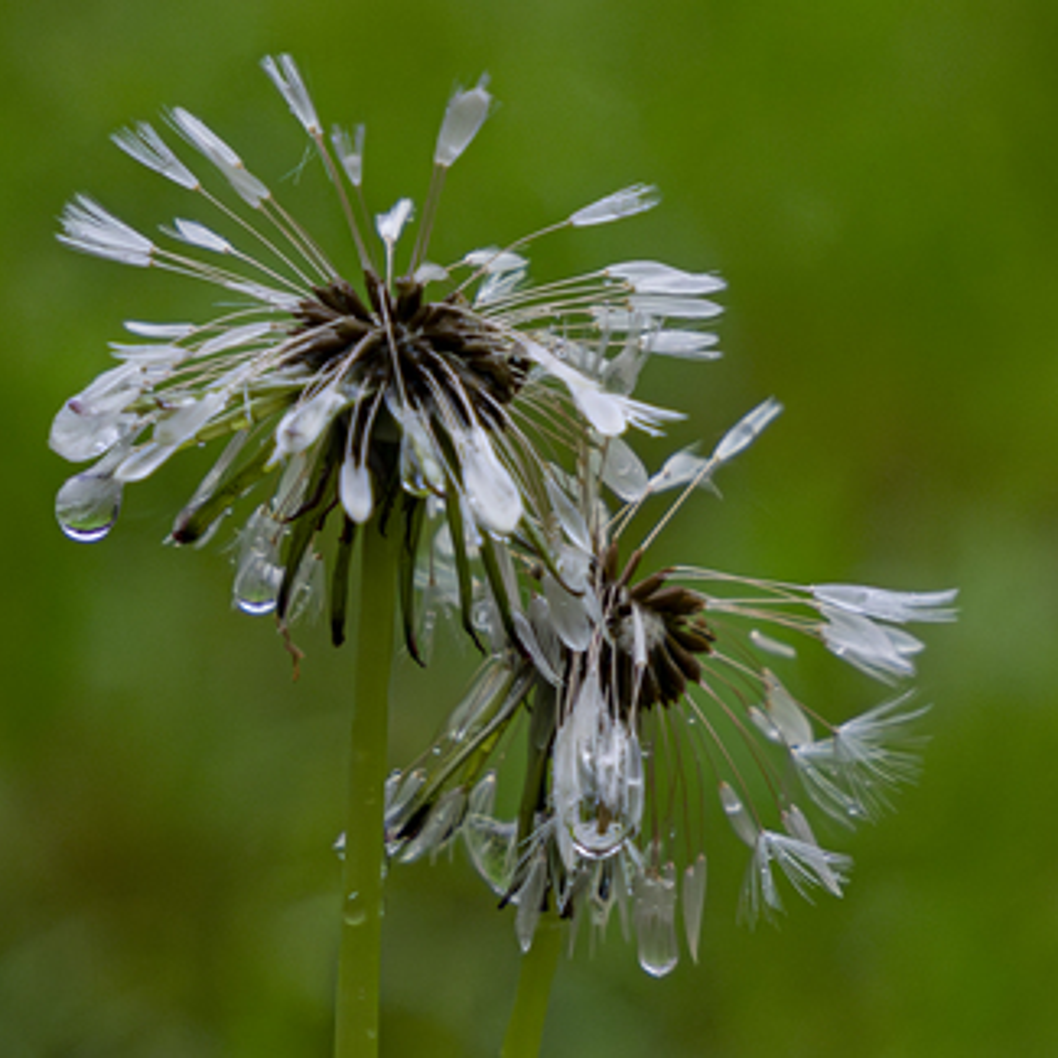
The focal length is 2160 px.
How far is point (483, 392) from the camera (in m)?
0.130
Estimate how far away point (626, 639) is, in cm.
13.1
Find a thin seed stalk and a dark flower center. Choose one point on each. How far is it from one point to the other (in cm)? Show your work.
Thin seed stalk: pixel (369, 805), depth ≈ 11.9 cm
Dark flower center: pixel (411, 346), depth ≈ 13.0 cm
Gap in the image plane ≈ 2.6 cm
Depth gap = 13.0 - 11.9 = 1.1 cm
Straight-line distance = sqrt(gap in the image plane^2 + depth gap^2) = sqrt(2.6^2 + 1.1^2) = 2.8 cm
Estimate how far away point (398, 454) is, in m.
0.126
